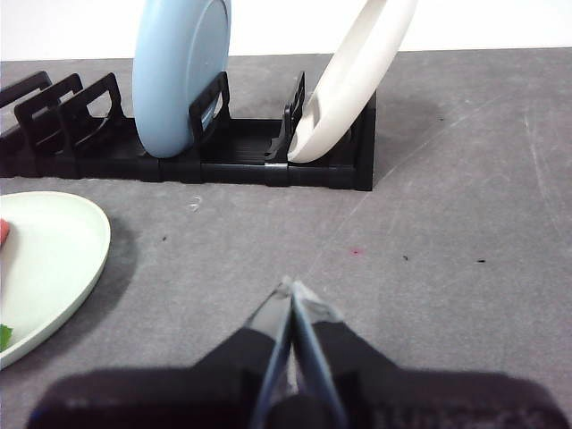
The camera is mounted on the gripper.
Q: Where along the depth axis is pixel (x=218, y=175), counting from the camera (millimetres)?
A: Approximately 399 millimeters
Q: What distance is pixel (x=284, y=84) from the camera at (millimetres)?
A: Approximately 608 millimeters
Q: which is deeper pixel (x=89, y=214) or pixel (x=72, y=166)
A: Pixel (x=72, y=166)
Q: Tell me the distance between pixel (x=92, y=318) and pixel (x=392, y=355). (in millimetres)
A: Approximately 199 millimeters
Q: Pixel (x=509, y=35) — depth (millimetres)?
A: Approximately 656 millimeters
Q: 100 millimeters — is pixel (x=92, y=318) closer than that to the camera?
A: No
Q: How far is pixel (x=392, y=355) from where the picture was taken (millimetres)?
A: Approximately 241 millimeters
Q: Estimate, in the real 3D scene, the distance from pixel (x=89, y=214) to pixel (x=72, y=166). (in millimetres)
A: Approximately 111 millimeters
